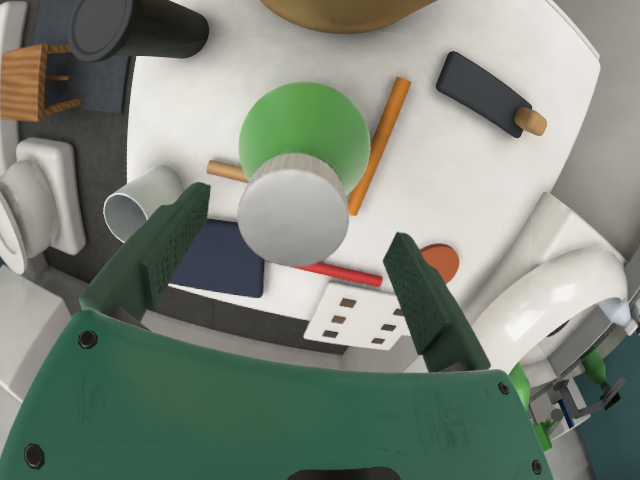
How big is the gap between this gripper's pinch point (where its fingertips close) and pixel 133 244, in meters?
0.089

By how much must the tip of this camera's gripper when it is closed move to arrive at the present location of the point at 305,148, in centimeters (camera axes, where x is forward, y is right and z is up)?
(-5.2, 0.4, 2.5)

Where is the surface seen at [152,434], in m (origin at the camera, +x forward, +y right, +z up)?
(0.026, -0.024, -0.028)

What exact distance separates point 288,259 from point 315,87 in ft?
0.297

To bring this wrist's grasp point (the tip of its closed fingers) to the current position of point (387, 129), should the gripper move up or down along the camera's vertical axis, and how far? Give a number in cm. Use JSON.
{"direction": "up", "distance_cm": 10.3}

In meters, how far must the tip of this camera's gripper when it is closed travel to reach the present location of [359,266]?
0.234

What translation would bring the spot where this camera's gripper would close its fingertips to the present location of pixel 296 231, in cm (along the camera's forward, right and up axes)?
(-7.0, 0.3, -0.5)

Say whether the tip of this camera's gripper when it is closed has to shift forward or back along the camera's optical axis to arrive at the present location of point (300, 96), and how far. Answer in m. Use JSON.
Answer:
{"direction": "back", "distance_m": 0.032}

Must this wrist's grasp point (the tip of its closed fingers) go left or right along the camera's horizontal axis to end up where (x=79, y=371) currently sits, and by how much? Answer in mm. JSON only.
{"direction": "left", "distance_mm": 31}

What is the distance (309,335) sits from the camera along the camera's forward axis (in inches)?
17.13

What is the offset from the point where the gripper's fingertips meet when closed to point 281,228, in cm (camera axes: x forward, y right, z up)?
(-7.1, -0.2, -0.5)

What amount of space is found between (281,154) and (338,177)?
0.019 m

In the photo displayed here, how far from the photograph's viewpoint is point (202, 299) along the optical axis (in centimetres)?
159.9

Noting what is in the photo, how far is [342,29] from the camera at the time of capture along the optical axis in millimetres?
184

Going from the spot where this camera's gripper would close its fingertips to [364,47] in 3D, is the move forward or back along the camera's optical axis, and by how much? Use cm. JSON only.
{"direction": "forward", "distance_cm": 7.1}

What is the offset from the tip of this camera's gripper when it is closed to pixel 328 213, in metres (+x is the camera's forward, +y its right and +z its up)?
(-0.073, 0.012, -0.001)

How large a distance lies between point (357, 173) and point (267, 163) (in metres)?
0.064

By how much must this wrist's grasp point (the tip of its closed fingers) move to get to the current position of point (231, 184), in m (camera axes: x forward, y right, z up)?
(0.151, -0.093, 0.056)

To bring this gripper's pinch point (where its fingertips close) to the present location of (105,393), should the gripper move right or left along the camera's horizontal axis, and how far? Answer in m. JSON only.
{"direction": "left", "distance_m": 0.024}

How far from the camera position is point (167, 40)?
145mm
